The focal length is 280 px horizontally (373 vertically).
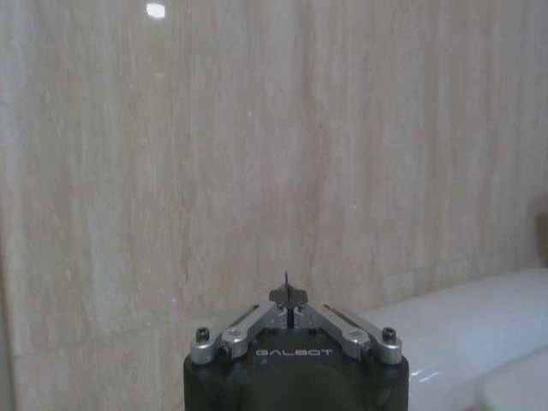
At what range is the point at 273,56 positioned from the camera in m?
0.36

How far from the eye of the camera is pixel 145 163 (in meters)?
0.30

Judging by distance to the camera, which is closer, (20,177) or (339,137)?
(20,177)

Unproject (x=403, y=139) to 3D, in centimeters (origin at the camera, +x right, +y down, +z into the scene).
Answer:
(20.9, -9.2, 44.9)

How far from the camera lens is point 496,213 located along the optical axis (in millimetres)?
546

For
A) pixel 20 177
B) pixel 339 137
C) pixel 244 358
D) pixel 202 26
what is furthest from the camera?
pixel 339 137

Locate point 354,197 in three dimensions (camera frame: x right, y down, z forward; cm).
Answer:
(11.8, -1.9, 41.1)

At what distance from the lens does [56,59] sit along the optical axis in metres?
0.27

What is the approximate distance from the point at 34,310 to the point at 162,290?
0.364 ft

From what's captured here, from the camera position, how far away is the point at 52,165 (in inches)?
10.50

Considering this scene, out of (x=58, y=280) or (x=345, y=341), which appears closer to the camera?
(x=345, y=341)

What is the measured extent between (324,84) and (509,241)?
481 mm

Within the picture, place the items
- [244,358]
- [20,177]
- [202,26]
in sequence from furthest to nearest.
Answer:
[202,26], [20,177], [244,358]

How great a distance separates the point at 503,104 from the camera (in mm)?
546

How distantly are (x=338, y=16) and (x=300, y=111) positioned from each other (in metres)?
0.13

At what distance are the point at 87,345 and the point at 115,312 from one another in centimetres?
3.3

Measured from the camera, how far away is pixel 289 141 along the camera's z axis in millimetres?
367

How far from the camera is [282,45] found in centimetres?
36.2

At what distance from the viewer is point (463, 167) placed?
0.51 meters

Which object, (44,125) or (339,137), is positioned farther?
(339,137)

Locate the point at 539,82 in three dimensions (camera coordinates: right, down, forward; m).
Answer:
(0.565, -0.214, 0.586)

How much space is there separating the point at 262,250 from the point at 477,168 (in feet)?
1.47

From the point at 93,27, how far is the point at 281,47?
0.21 meters
